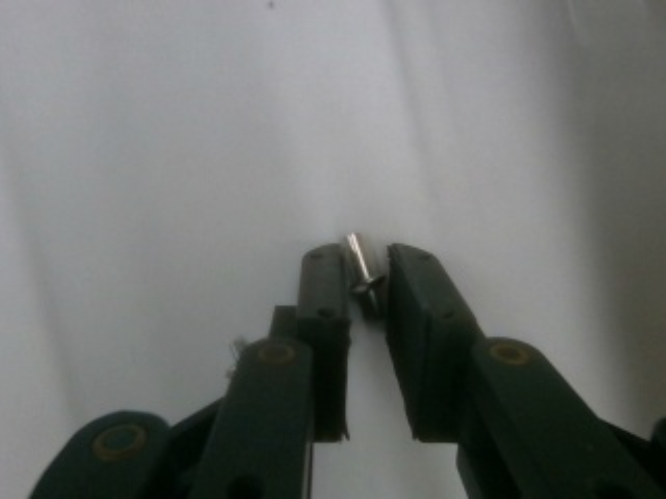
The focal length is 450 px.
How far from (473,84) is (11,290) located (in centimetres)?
12.4

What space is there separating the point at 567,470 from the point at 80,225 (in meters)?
0.111

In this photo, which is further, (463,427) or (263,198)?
(263,198)

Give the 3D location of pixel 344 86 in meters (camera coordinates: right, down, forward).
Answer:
(0.003, -0.039, 0.109)

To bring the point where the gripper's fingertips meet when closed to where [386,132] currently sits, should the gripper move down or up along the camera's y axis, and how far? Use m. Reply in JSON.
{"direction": "up", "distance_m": 0.035}

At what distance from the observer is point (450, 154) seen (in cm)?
11.0

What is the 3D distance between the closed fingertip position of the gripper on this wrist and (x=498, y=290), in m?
0.035

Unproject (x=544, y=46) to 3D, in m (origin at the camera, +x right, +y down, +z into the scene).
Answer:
(0.051, -0.049, 0.109)

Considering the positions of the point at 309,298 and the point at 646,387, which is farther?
the point at 646,387

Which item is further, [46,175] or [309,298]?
[46,175]

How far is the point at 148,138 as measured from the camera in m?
0.109

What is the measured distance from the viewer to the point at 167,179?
4.31 inches

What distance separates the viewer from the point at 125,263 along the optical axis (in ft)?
0.363

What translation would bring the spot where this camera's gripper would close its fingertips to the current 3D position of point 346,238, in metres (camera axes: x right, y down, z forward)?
(-0.003, -0.009, -0.001)

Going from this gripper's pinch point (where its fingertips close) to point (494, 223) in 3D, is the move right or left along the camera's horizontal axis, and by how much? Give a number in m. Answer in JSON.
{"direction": "right", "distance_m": 0.033}

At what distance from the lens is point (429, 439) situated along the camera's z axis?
74 millimetres

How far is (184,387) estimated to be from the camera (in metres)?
0.113

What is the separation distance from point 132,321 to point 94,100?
0.179ft

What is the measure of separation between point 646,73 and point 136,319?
0.453ft

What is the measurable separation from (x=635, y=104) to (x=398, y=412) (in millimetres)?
95

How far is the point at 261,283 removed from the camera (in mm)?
112

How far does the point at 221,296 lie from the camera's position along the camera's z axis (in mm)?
112

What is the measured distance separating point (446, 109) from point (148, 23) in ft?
0.243

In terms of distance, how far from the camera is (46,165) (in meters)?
0.108

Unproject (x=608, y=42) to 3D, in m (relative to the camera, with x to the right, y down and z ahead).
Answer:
(0.066, -0.050, 0.109)
